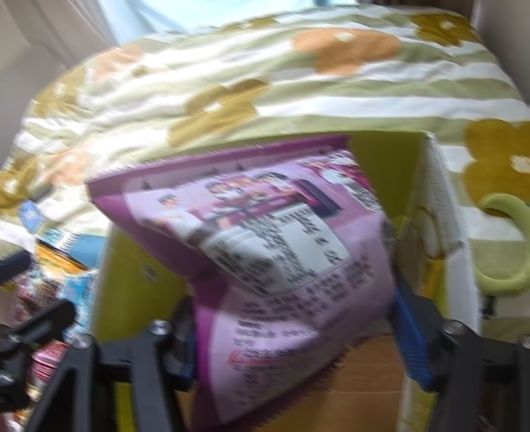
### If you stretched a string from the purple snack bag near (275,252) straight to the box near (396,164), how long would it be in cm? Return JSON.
{"estimate_cm": 14.7}

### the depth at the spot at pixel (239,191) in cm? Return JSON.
{"estimate_cm": 10.5}

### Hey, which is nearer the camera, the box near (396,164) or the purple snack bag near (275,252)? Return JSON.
{"estimate": "purple snack bag"}

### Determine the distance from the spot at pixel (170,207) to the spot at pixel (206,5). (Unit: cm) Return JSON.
{"estimate_cm": 134.0}

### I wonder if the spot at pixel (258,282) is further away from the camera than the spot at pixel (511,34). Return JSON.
{"estimate": false}

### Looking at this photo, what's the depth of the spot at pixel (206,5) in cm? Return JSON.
{"estimate_cm": 101.9}

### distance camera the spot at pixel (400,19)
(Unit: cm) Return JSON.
{"estimate_cm": 67.1}

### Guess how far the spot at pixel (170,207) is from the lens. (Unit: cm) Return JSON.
{"estimate_cm": 9.5}

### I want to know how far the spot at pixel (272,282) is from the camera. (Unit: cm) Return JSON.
{"estimate_cm": 8.5}

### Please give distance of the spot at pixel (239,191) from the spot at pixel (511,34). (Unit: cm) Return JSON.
{"estimate_cm": 100.8}

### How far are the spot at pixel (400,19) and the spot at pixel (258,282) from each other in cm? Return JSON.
{"estimate_cm": 96.6}

